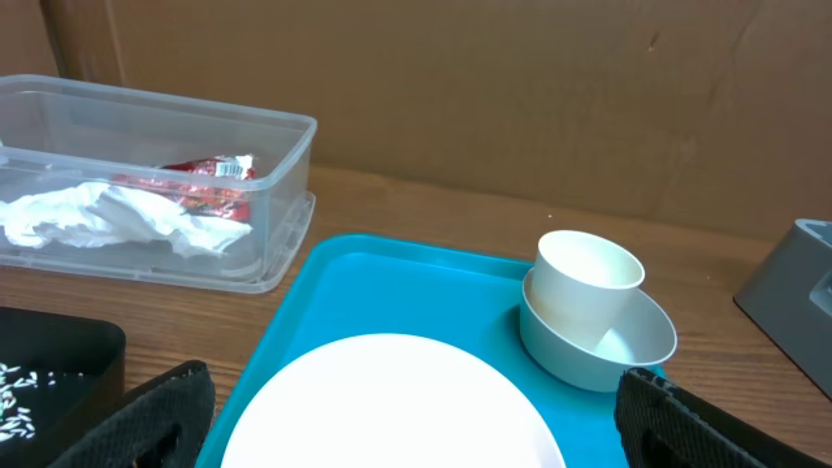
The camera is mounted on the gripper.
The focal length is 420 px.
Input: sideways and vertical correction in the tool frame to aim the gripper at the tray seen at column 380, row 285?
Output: Left: 0.034m, then down: 0.141m
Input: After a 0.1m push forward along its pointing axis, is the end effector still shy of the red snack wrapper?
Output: Yes
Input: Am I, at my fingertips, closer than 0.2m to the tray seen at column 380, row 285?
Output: No
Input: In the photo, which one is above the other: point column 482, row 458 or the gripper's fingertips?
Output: The gripper's fingertips
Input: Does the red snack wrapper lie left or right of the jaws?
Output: Left
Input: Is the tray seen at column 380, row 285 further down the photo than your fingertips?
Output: No
